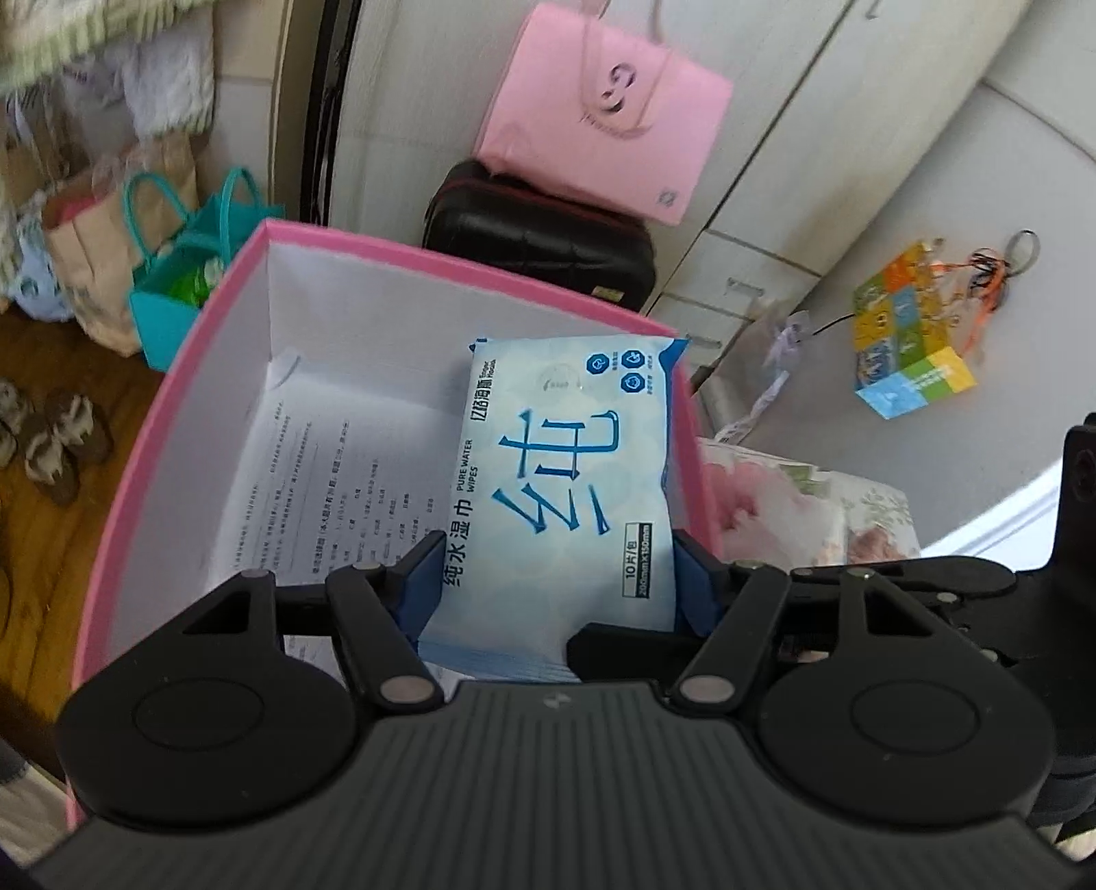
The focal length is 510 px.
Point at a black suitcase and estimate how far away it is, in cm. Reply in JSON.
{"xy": [492, 220], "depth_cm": 67.7}
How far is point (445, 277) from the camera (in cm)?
22.2
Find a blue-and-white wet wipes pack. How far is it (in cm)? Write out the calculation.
Position in the image: (557, 530)
Opposite edges: (451, 501), (667, 510)
Size in pixels = sqrt((667 - 451)**2 + (510 - 501)**2) = 216 px
Actual size ~ 6.3 cm
Depth = focal length * actual size / size in pixels = 510 * 6.3 / 216 = 14.9 cm
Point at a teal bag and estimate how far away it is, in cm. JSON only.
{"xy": [222, 224], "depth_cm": 59.4}
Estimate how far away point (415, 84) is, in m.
0.66
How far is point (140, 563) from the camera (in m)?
0.12
